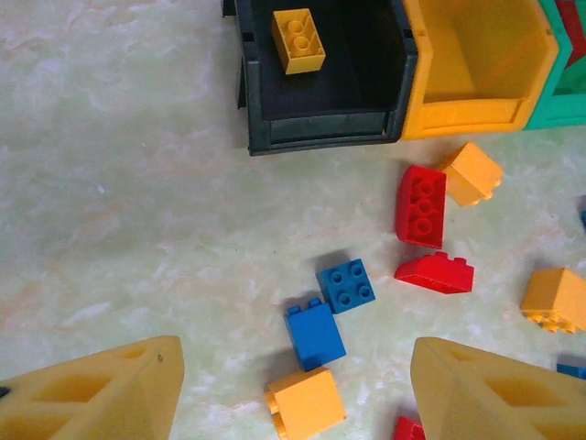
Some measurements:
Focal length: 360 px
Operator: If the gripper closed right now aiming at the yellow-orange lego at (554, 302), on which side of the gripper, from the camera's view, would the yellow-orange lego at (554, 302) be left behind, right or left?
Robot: Right
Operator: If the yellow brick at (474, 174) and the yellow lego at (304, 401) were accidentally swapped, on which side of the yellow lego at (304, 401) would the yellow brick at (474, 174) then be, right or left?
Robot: Left
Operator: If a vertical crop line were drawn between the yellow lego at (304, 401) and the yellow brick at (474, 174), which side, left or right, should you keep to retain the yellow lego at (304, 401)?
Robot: Left
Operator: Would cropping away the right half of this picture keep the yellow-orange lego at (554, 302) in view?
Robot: No
